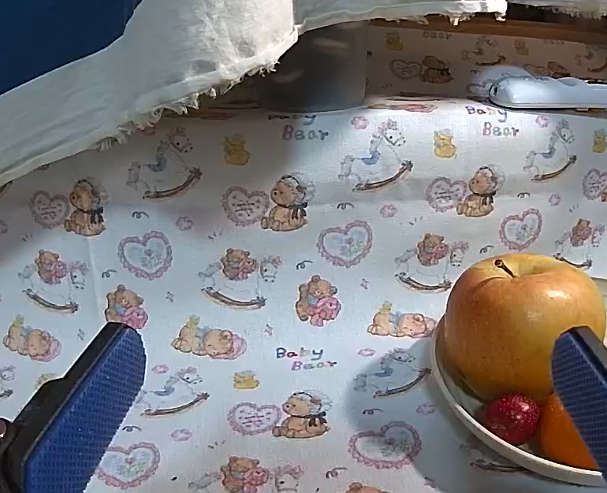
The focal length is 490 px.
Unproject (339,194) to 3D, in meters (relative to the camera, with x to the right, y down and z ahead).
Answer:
(0.023, -0.033, 0.304)

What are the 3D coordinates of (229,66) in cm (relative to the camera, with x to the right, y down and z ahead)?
(-3.1, -7.2, 18.6)

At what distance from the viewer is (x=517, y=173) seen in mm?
313

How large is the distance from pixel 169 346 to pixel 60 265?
93 mm

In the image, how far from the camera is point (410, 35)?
400 mm

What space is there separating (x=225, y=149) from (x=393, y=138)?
10.5 centimetres

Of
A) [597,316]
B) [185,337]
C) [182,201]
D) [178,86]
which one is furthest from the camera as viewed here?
[185,337]

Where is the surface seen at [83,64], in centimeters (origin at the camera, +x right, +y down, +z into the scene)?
(-11.4, -8.9, 21.5)

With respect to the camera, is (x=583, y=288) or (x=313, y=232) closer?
(x=583, y=288)

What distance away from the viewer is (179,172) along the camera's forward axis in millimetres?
288

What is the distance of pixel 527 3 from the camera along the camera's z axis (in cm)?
31.7

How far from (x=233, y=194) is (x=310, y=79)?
90 millimetres

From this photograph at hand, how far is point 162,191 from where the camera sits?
291 mm

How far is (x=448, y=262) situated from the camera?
1.100 feet

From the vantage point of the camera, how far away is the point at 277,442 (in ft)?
0.778

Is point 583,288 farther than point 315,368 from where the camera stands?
No

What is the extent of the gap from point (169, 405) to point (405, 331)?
162 mm

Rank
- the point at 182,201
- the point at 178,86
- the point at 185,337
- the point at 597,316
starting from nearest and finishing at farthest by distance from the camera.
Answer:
1. the point at 178,86
2. the point at 597,316
3. the point at 182,201
4. the point at 185,337

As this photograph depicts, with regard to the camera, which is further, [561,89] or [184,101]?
[561,89]

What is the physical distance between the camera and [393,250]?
0.327 m

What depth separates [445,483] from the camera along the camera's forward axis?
201 mm

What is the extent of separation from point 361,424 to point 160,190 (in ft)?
0.593

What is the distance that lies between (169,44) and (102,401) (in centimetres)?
14.3
